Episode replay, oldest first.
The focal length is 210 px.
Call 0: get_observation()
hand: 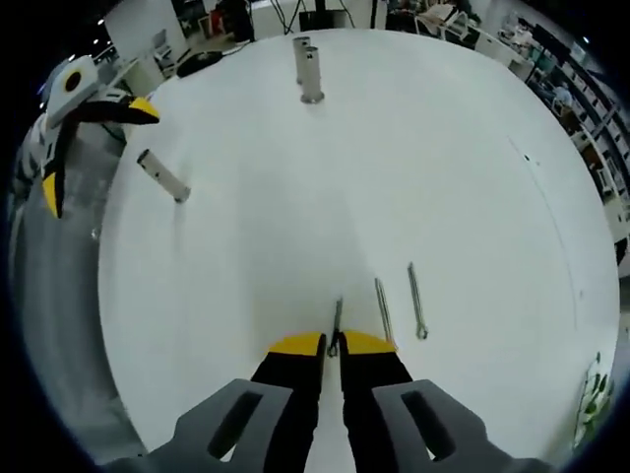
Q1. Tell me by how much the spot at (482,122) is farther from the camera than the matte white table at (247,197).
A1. Roughly 34 mm

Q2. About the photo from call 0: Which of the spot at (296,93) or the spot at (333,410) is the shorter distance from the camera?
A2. The spot at (333,410)

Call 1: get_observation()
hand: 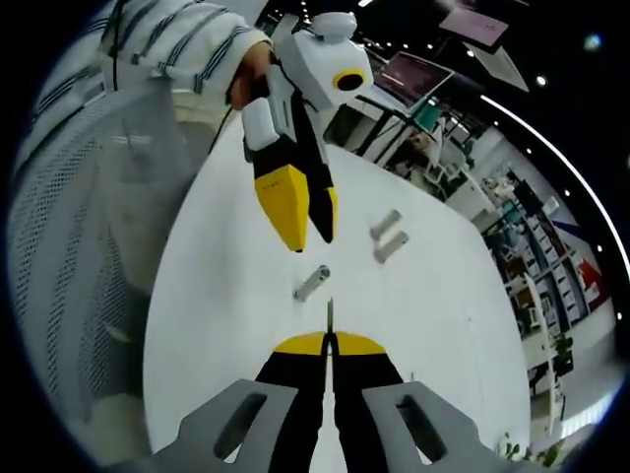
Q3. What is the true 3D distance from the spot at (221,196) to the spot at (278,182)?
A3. Roughly 190 mm

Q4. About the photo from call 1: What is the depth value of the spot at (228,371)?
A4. Roughly 149 mm

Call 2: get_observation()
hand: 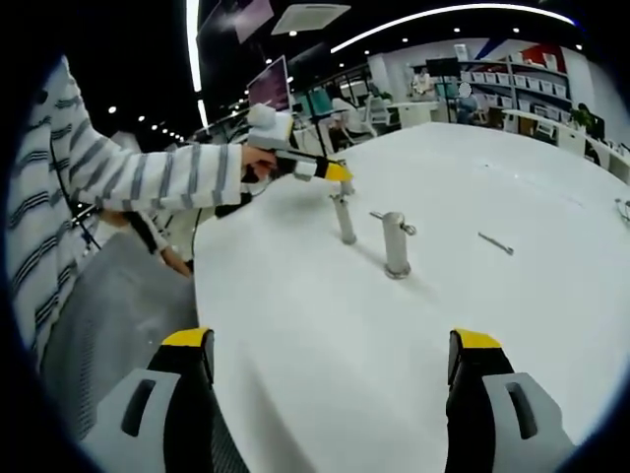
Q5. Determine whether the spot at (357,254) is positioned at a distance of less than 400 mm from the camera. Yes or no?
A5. Yes

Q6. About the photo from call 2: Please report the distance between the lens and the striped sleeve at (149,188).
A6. Roughly 233 mm

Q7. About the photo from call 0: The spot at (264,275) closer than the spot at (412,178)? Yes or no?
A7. Yes

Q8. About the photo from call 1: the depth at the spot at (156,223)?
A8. Roughly 187 mm

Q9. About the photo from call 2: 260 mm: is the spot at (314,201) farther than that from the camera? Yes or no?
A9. Yes

